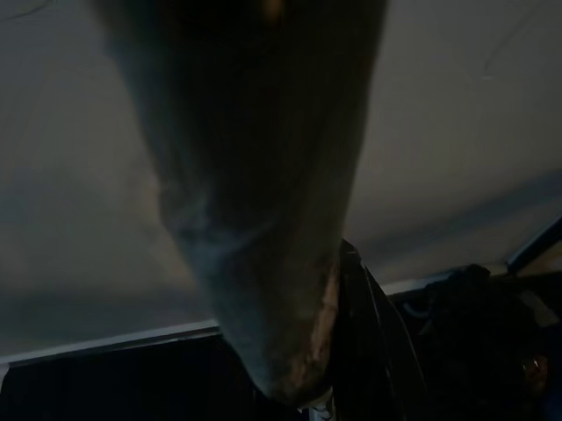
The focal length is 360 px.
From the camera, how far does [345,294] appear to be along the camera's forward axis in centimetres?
7.2

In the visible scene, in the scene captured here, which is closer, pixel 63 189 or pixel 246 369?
pixel 246 369

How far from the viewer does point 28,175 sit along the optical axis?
0.852 ft

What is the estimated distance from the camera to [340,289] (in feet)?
0.229

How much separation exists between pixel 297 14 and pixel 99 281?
1.381ft

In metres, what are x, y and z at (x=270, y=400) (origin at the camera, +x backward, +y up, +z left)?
(-0.070, -0.038, 0.003)

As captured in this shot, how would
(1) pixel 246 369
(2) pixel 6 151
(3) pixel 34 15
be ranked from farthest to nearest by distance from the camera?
(2) pixel 6 151, (3) pixel 34 15, (1) pixel 246 369

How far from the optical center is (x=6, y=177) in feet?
0.847

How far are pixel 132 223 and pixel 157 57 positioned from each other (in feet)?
0.827

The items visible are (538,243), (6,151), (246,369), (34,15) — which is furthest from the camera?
(538,243)

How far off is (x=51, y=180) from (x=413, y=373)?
0.945 feet

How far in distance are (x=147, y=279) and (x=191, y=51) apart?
0.388m

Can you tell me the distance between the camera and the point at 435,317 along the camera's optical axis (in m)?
0.578

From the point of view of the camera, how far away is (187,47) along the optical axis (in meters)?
0.103

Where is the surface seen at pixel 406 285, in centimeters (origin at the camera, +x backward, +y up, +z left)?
(-59.1, -12.6, -20.2)

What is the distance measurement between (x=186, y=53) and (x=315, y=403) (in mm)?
98

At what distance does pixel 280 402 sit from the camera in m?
0.071

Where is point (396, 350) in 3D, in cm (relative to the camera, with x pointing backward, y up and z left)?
(-6.6, -2.6, -2.1)

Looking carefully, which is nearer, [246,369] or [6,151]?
[246,369]

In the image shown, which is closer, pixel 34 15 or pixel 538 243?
pixel 34 15

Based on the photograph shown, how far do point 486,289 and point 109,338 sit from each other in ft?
2.056

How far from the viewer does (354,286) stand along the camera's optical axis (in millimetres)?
74

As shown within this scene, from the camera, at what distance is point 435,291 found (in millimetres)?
583
